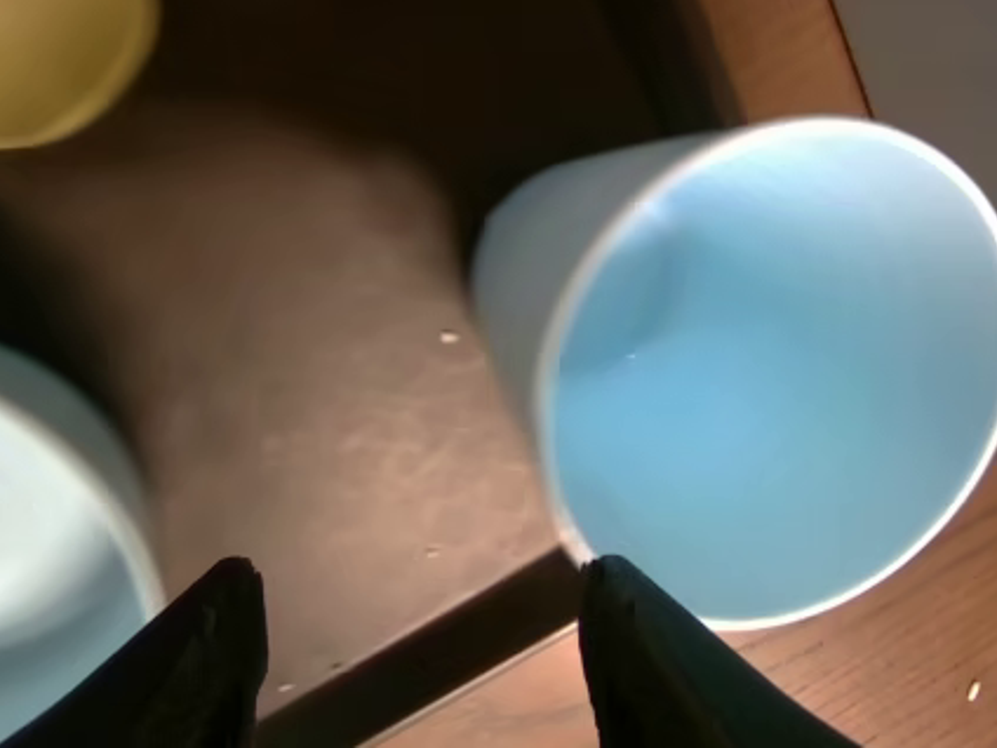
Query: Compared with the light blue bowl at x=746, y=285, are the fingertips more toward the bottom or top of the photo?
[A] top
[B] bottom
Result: [B]
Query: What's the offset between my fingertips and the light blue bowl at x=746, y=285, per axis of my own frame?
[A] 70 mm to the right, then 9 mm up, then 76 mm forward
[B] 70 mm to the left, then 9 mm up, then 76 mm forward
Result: [A]
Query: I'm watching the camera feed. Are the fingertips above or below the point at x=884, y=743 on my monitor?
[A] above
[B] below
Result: [A]
